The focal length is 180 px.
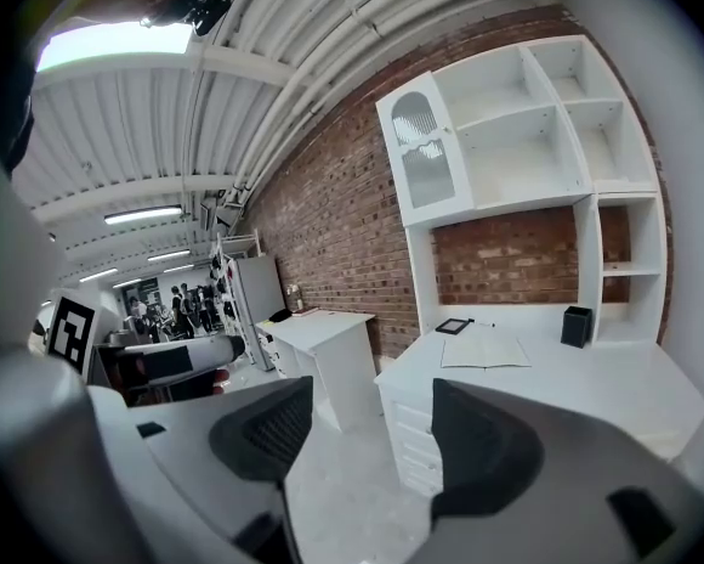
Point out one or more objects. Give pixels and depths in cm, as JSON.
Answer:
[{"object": "notebook", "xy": [484, 350], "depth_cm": 55.2}]

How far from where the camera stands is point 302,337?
4.052 feet

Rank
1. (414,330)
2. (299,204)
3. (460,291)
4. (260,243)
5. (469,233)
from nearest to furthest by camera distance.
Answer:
(469,233) < (460,291) < (414,330) < (299,204) < (260,243)

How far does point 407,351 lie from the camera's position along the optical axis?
28.05 inches

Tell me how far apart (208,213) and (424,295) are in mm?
3942

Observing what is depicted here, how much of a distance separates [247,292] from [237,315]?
0.658 meters

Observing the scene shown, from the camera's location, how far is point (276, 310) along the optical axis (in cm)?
245.1

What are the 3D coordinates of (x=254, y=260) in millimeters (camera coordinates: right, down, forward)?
(-1285, -285, 2296)

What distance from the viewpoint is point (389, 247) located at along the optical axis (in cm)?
121.4

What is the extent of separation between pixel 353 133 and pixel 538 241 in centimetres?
140.5

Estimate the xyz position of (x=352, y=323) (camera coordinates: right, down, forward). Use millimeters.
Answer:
(2, 300, 1295)

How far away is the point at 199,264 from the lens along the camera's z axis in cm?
382.5

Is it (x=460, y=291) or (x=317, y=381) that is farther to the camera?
(x=317, y=381)

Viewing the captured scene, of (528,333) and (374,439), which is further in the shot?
(374,439)

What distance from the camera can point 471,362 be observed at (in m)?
0.515

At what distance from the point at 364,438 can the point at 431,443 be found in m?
0.824

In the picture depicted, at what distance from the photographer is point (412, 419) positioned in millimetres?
491

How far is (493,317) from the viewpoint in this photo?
0.749m
